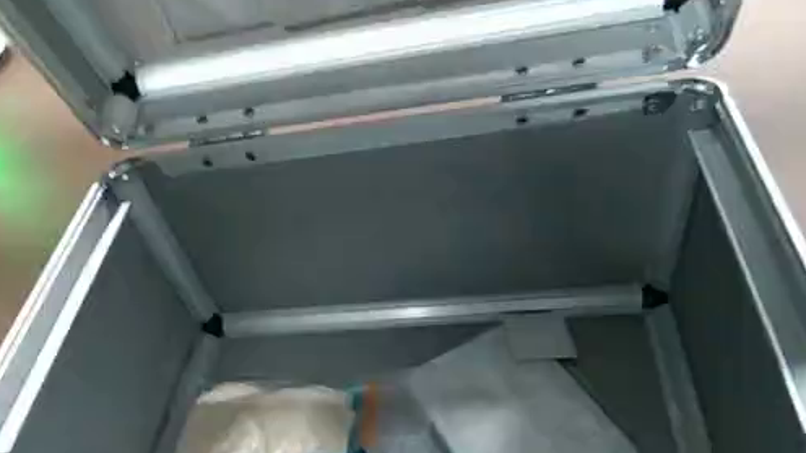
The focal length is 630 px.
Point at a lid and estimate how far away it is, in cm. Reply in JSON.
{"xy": [174, 33], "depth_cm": 26.5}
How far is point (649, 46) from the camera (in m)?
0.230
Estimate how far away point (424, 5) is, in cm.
24.7
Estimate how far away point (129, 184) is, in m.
0.278
